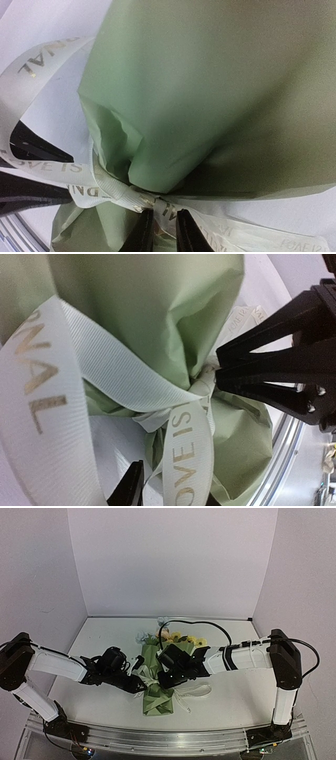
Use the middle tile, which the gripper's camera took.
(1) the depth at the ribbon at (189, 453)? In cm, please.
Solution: About 6.8cm
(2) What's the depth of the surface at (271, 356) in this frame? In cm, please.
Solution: About 8.1cm
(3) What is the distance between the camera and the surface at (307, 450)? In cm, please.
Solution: About 32.1cm
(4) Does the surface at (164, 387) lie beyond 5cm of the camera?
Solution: Yes
